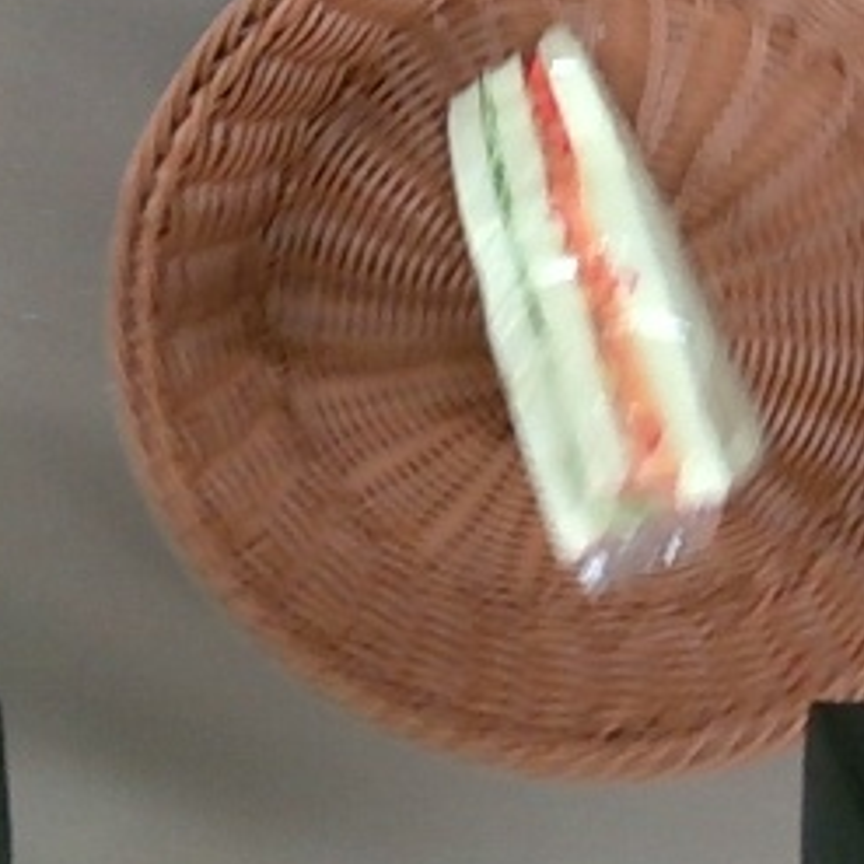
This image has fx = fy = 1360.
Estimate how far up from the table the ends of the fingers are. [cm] The tool tip's height over the table is 29.5 centimeters.
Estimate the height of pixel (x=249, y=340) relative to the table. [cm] Measured up from the table, pixel (x=249, y=340) is at 1.6 centimeters.
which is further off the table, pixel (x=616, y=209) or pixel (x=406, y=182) Of pixel (x=616, y=209) and pixel (x=406, y=182), pixel (x=616, y=209) is higher.
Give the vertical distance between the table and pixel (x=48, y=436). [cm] Pixel (x=48, y=436) is 0.0 centimeters above the table.
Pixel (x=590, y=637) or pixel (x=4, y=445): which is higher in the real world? The one that's higher is pixel (x=590, y=637).
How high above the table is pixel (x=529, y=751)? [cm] Measured up from the table, pixel (x=529, y=751) is at 5.5 centimeters.
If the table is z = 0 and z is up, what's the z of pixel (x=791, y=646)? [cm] Relative to the table, the height of pixel (x=791, y=646) is 3.5 centimeters.
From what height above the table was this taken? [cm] The camera is 43.6 centimeters above the table.
